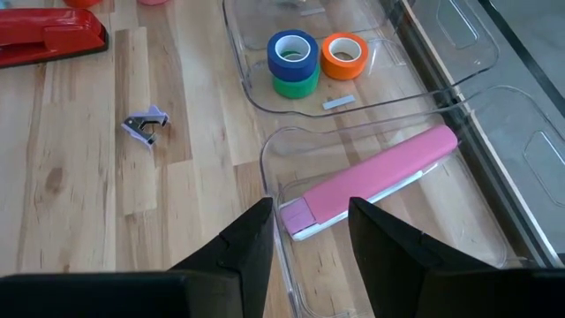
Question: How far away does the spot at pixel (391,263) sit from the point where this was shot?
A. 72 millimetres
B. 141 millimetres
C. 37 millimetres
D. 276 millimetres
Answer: A

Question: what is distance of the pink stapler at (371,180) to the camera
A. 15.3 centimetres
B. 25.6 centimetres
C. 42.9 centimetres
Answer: B

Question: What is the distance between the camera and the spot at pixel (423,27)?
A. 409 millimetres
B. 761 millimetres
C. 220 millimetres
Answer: A

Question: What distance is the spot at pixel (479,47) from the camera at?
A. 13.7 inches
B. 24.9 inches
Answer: A

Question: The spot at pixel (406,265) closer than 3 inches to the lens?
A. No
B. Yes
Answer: B

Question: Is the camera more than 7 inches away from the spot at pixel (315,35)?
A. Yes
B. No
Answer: A

